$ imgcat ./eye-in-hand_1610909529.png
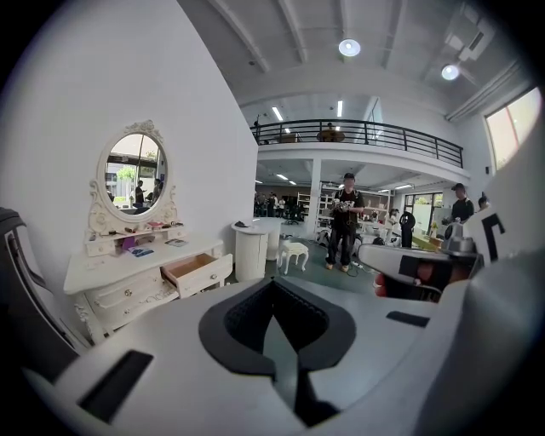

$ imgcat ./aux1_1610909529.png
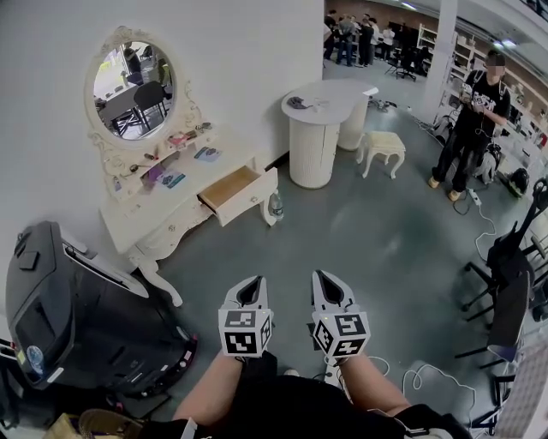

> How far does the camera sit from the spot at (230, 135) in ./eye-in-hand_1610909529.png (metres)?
1.40
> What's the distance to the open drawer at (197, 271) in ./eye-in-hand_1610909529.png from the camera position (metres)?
0.58
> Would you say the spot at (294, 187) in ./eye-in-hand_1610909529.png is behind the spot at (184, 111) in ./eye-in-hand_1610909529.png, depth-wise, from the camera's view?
Yep
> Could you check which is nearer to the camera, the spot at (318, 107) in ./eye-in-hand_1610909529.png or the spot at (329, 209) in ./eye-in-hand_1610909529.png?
spot at (329, 209) in ./eye-in-hand_1610909529.png
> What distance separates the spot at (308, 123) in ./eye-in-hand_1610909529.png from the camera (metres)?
3.52
